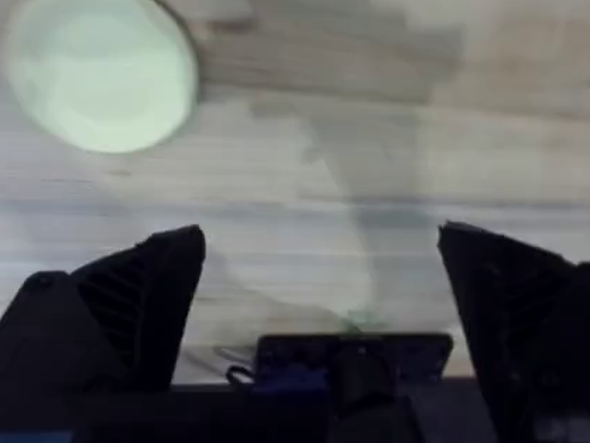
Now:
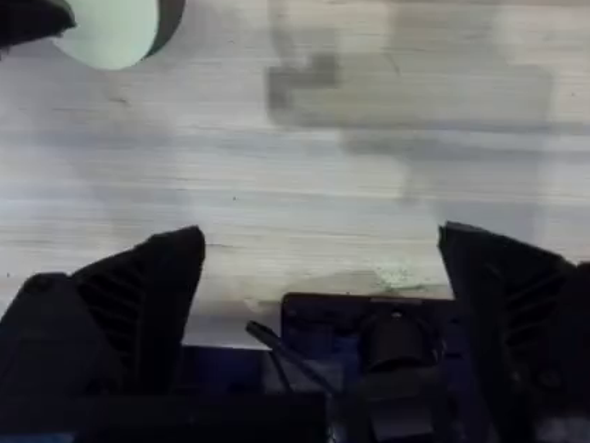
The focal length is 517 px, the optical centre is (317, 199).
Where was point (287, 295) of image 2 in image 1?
[262, 337]
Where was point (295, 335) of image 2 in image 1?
[269, 373]
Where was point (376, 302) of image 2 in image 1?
[344, 340]
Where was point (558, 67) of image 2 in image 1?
[513, 159]
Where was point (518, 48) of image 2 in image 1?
[486, 144]
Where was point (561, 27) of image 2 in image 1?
[520, 130]
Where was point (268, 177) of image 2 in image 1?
[260, 240]
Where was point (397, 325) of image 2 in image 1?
[363, 361]
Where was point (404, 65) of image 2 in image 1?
[394, 153]
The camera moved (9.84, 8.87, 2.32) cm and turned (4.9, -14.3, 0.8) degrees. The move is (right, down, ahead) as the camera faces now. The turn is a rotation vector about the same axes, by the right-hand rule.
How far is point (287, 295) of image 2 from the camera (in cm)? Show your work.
Same point in image 1: (262, 337)
Lens distortion: small
With the camera's turn undone = (262, 337) rotated by (-4.9, 14.3, -0.8) degrees = (394, 387)
Shift in x = 394 - 287 = 107 px
Pixels from centre = 394 - 317 = 77 px
Depth = (focal length · move right - pixels from centre · move ahead) / shift = (517 · 9.84 - 77 · 2.32) / 107 = (5087.28 - 178.64) / 107 = 4908.64 / 107 = 45.9 cm
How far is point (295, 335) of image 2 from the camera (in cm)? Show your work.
Same point in image 1: (269, 373)
Lens distortion: small
With the camera's turn undone = (269, 373) rotated by (-4.9, 14.3, -0.8) degrees = (402, 426)
Shift in x = 402 - 295 = 107 px
Pixels from centre = 402 - 317 = 85 px
Depth = (focal length · move right - pixels from centre · move ahead) / shift = (517 · 9.84 - 85 · 2.32) / 107 = (5087.28 - 197.2) / 107 = 4890.08 / 107 = 45.7 cm
